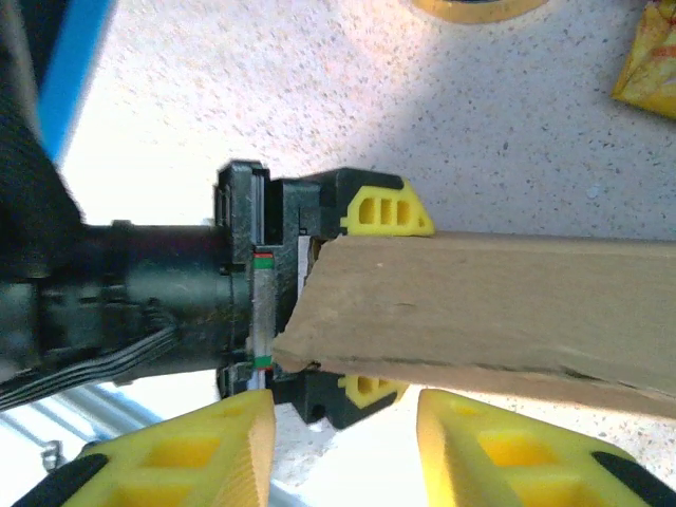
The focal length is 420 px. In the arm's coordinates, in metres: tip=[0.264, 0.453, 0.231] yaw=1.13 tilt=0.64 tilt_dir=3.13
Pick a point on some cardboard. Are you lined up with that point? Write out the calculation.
Cardboard: at (539, 317)
Going straight down, the gripper lands at: (435, 337)
Offset right in the image ~ 0.044 m
Offset up in the image ~ 0.020 m
Image right, in the arm's axes = (cos(yaw), sin(yaw)) = (cos(1.13), sin(1.13)) = (0.427, 0.904)
Image up, in the arm's axes = (-sin(yaw), cos(yaw)) = (-0.904, 0.427)
Move = offset right * image right + offset up * image up = 0.044 * (0.427, 0.904) + 0.020 * (-0.904, 0.427) = (0.001, 0.048) m
New position = tip + move = (0.264, 0.453) + (0.001, 0.048) = (0.265, 0.501) m
Distance to move = sqrt(0.001**2 + 0.048**2) = 0.048 m
Lined up (within 0.02 m)? 0.048 >= 0.02, so no
